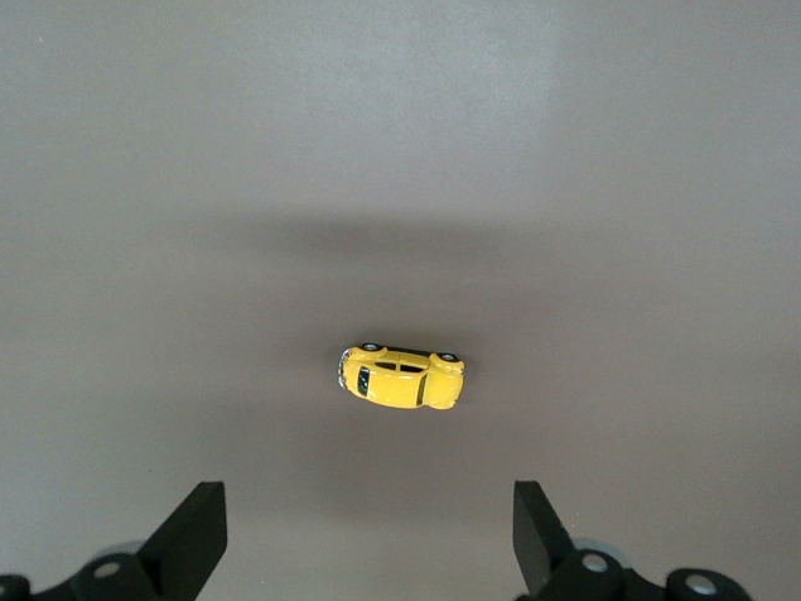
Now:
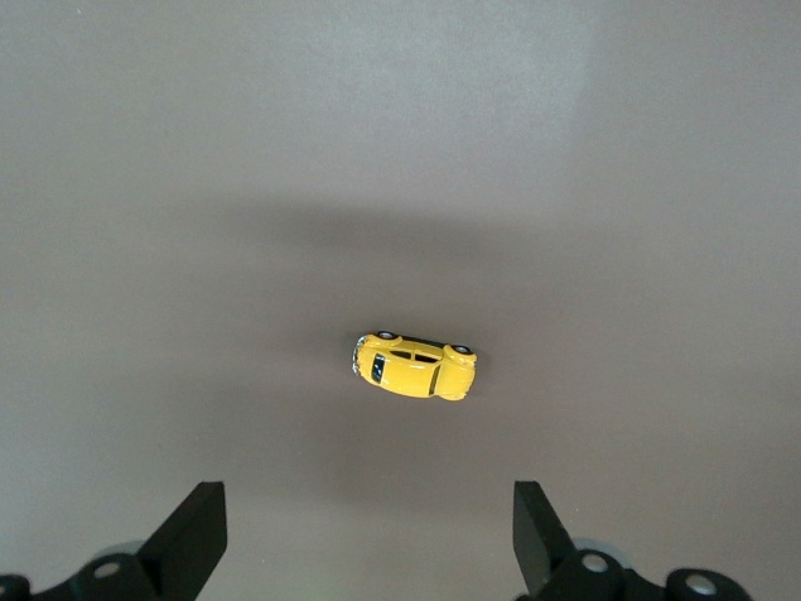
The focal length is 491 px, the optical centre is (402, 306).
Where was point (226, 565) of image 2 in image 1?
[226, 586]
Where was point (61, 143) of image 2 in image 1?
[33, 172]
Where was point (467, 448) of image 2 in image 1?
[461, 456]
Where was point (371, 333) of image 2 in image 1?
[355, 346]
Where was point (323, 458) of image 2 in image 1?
[316, 474]
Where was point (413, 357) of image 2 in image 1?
[398, 368]
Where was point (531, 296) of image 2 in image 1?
[515, 298]
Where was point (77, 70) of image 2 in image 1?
[45, 98]
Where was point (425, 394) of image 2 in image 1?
[413, 404]
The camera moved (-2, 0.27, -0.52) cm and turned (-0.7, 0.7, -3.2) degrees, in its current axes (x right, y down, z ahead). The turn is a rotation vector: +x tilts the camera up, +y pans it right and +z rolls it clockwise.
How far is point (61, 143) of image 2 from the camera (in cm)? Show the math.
In image 1: (33, 172)
Lens distortion: small
Corrected for the turn = (33, 172) rotated by (0.7, -0.7, 3.2) degrees = (31, 143)
Parallax in x = 31 - 61 = -30 px
Pixels from centre = 31 - 402 = -371 px
Depth = (focal length * move right - pixels from centre * move ahead) / parallax = (491 * (-2) - (-371) * (-0.52)) / (-30) = (-982 - 192.92) / (-30) = -1174.92 / (-30) = 39.2 cm
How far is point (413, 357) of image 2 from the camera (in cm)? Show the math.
In image 1: (398, 368)
Lens distortion: small
Corrected for the turn = (398, 368) rotated by (0.7, -0.7, 3.2) degrees = (389, 361)
Parallax in x = 389 - 413 = -24 px
Pixels from centre = 389 - 402 = -13 px
Depth = (focal length * move right - pixels from centre * move ahead) / parallax = (491 * (-2) - (-13) * (-0.52)) / (-24) = (-982 - 6.76) / (-24) = -988.76 / (-24) = 41.2 cm
